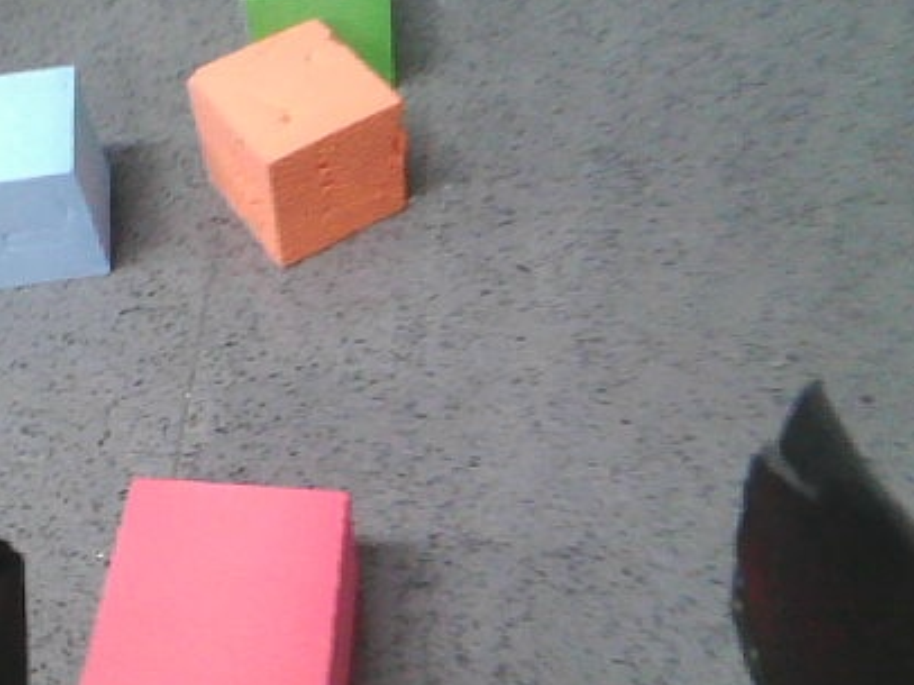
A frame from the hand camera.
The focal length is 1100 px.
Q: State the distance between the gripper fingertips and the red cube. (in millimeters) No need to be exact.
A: 184
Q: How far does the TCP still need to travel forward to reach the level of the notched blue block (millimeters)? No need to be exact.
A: 286
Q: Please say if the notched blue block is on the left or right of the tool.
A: left
